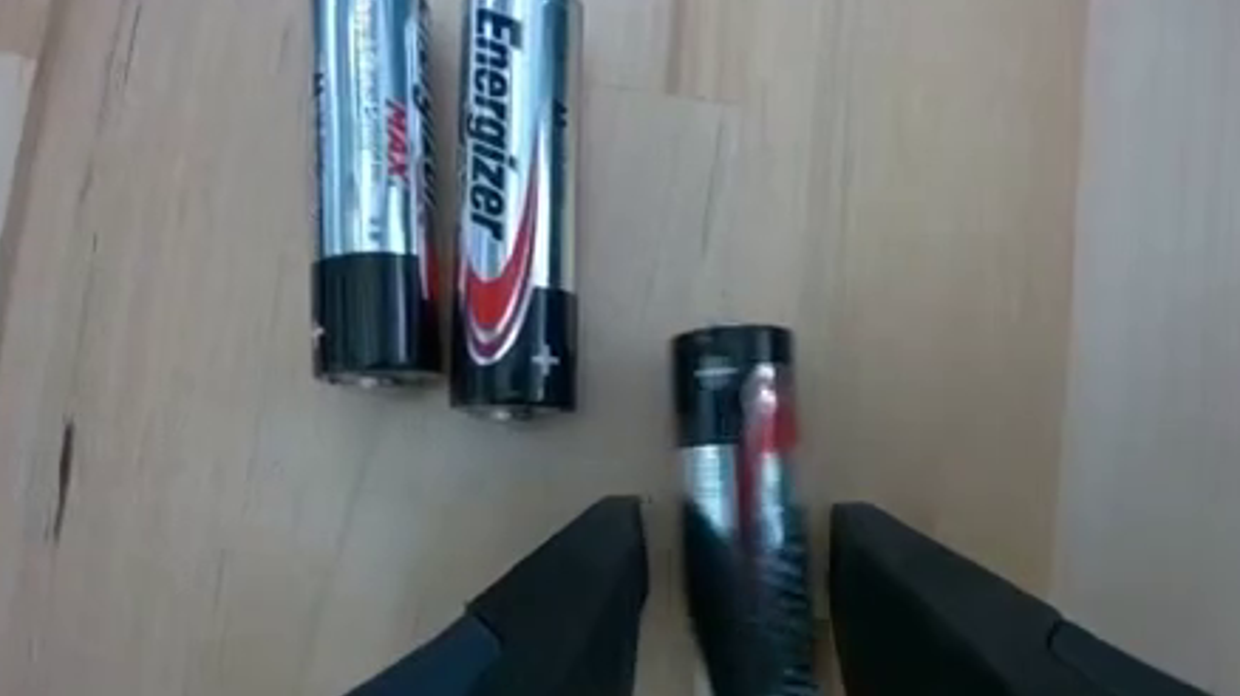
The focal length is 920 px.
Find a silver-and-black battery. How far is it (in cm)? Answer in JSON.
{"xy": [734, 360], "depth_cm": 8.6}
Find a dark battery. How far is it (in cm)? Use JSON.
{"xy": [525, 21], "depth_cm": 8.7}
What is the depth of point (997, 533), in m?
0.091
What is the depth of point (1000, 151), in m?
0.094
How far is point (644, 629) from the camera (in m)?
0.091
